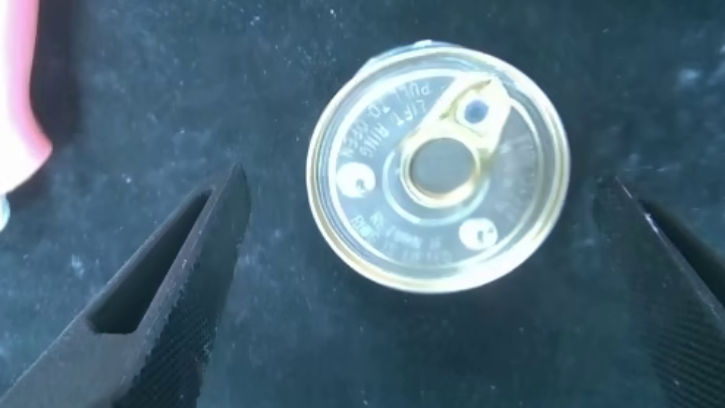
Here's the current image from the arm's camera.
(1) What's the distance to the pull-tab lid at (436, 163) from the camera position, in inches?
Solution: approximately 4.6 inches
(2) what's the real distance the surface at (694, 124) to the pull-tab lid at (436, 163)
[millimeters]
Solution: approximately 88 millimeters
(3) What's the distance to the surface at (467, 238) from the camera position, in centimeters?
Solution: approximately 12.5 centimeters
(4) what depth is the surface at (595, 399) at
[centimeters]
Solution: approximately 18.8 centimeters
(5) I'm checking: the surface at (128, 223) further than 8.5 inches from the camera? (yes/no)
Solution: no
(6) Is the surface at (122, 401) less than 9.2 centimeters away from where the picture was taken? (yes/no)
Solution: yes
